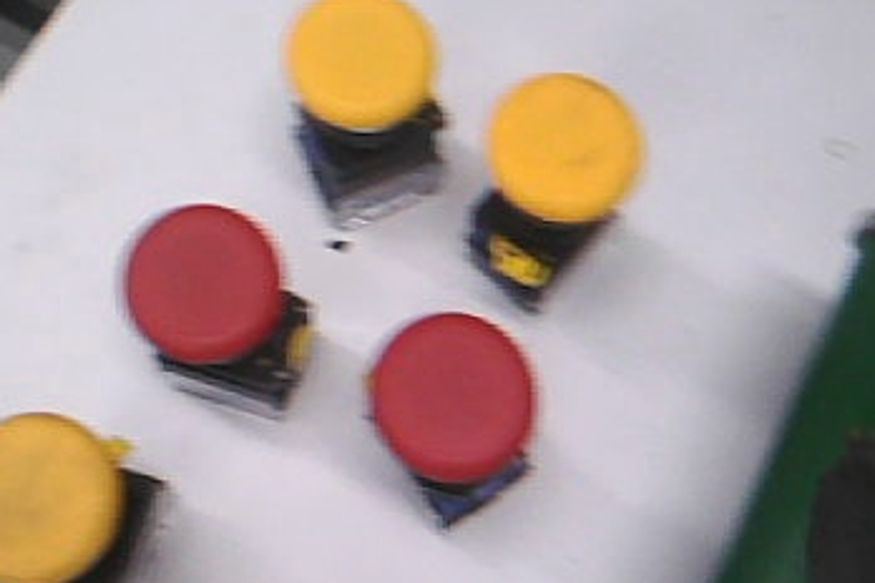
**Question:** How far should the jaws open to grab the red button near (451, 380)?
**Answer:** Approx. 36 millimeters

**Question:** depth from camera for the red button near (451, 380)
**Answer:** Approx. 274 millimeters

